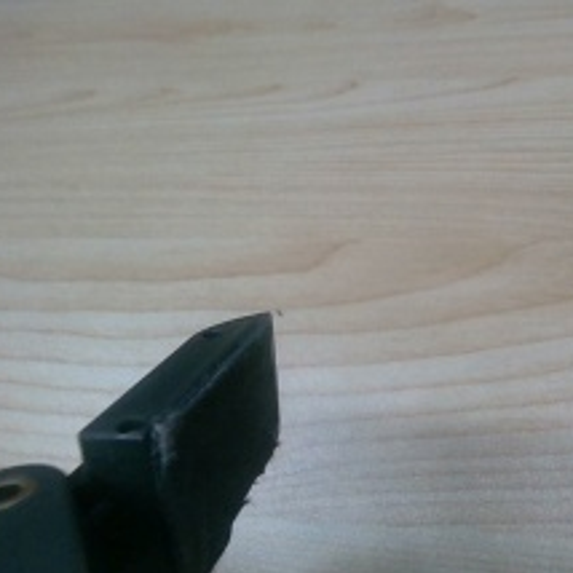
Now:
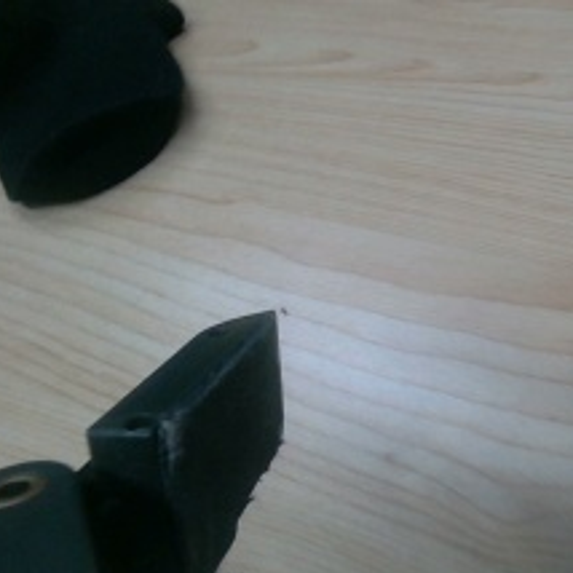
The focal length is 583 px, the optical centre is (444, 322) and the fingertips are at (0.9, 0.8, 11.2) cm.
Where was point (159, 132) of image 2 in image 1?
out of view
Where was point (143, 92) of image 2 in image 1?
out of view
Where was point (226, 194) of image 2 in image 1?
out of view
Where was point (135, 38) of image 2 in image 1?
out of view
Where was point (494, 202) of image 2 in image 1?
[235, 193]
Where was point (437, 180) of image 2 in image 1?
[180, 185]
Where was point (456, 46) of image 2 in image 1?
[201, 72]
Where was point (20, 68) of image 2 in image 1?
out of view
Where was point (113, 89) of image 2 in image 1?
out of view
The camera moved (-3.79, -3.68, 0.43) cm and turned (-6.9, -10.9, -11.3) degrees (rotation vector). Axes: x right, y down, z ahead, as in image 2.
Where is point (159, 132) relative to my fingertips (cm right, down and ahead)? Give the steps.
Same point in image 1: out of view, so can't triangulate
Estimated depth: about 22.8 cm
Right of the camera = (x - centre x) * depth / focal length = (159 - 444) * 22.8 / 583 = -11.1 cm
Down from the camera = (y - centre y) * depth / focal length = (132 - 322) * 22.8 / 583 = -7.4 cm
Offset = (right, down, depth) - fingertips = (-11.1, -7.4, 22.8) - (0.9, 0.8, 11.2) = (-12.0, -8.2, 11.6) cm
Would closing now pinch that exact spot? no
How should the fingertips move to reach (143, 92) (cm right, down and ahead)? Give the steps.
Same point in image 1: out of view, so can't triangulate
Estimated depth: about 21.6 cm
Right of the camera: about -11.3 cm
Down from the camera: about -8.6 cm
Offset = (right, down, depth) - fingertips = (-11.3, -8.6, 21.6) - (0.9, 0.8, 11.2) = (-12.2, -9.4, 10.4) cm
Would closing now pinch that exact spot? no
